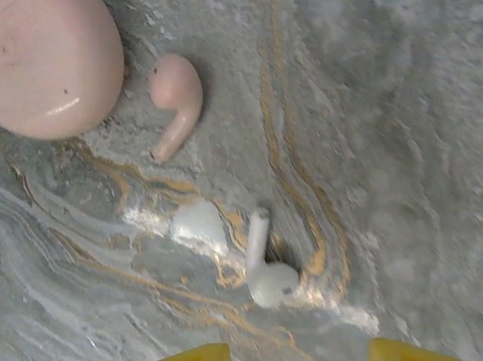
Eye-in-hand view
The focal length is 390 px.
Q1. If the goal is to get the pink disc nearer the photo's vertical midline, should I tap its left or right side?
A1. left

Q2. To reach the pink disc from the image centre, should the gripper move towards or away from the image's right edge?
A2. away from

